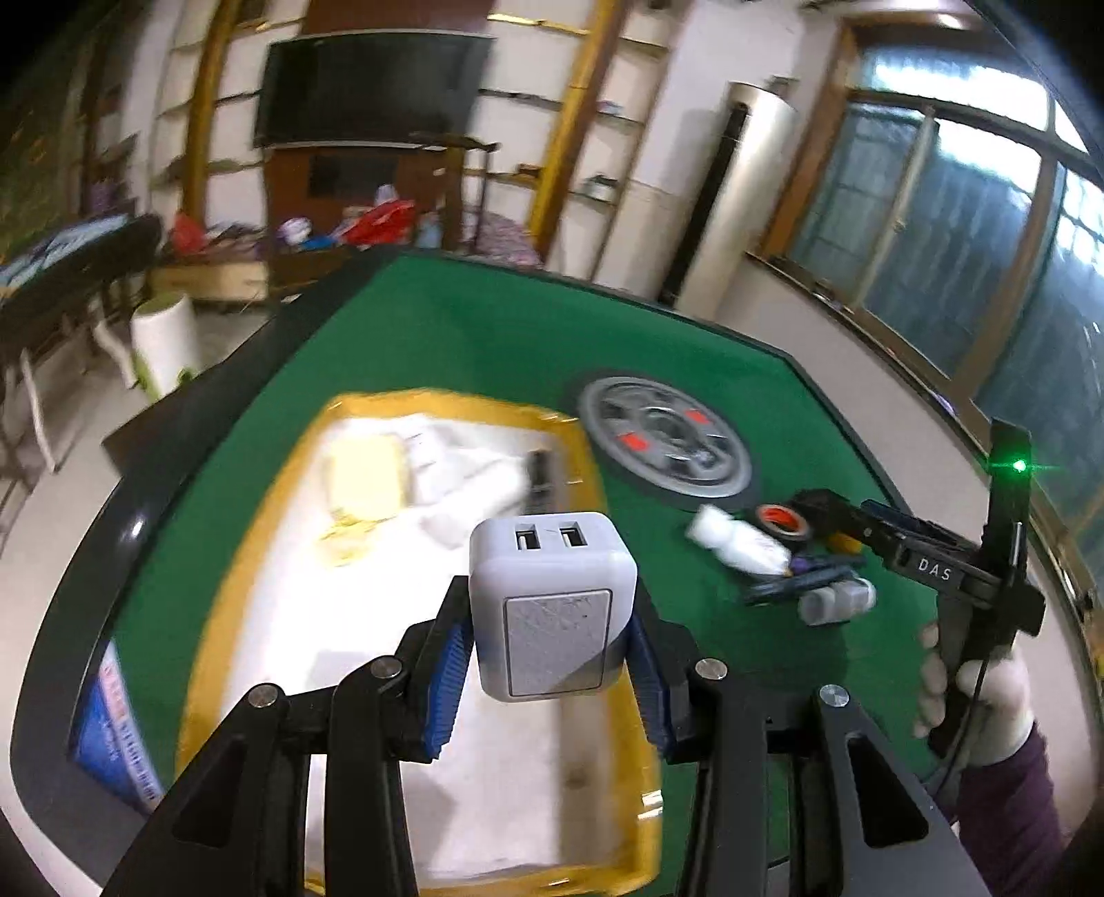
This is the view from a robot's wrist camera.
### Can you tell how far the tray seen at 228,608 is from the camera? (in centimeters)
15.2 cm, roughly.

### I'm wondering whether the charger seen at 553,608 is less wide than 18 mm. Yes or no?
No.

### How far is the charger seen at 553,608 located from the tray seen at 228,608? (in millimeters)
About 167 mm apart.

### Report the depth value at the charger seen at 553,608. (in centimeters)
Roughly 9.2 cm.

